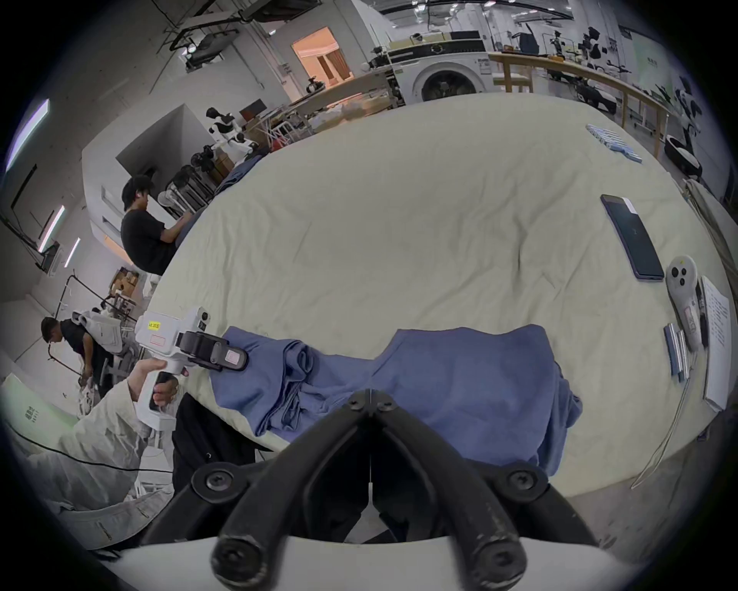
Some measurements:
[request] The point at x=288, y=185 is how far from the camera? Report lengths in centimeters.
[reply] 58.7
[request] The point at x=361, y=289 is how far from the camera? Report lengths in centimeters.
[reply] 30.2
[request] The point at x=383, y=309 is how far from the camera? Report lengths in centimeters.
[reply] 27.4
